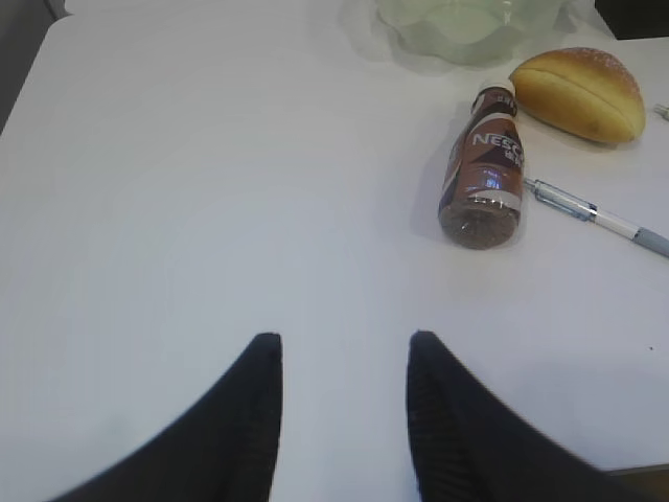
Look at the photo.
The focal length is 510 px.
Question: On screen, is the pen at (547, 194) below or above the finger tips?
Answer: In the photo, the pen at (547, 194) is above the finger tips.

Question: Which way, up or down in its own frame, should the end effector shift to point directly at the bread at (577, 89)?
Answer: You'd move up.

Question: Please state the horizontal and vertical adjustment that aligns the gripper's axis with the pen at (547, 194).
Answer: You'd move 16.7 centimetres to the right and 4.8 centimetres down.

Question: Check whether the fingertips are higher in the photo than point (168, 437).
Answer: Yes.

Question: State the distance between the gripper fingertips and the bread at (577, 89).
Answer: It measures 39.5 centimetres.

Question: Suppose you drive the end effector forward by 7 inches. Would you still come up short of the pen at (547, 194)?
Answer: Yes

